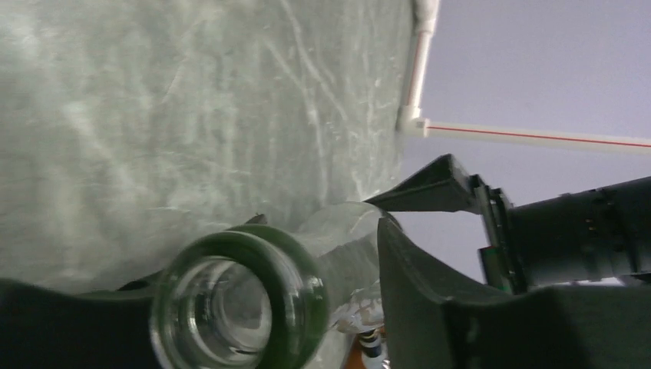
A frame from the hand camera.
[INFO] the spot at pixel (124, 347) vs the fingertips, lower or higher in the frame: lower
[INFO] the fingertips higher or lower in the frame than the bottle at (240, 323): higher
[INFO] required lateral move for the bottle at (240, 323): left
